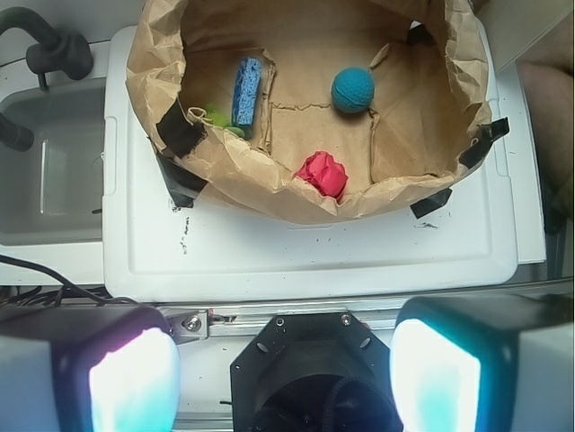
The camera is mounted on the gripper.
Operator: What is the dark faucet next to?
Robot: The grey sink
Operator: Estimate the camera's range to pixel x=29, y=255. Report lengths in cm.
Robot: 29.6 cm
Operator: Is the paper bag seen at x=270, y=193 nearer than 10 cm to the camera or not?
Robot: no
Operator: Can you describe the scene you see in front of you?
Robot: I'm looking down at a white surface where an open, crumpled brown container is held with black tape, with a few small colourful items inside it. A grey sink with a dark faucet is on the left. The black parts of my gripper, with bright glowing areas, are at the bottom of the view.
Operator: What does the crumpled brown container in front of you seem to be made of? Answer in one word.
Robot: Paper
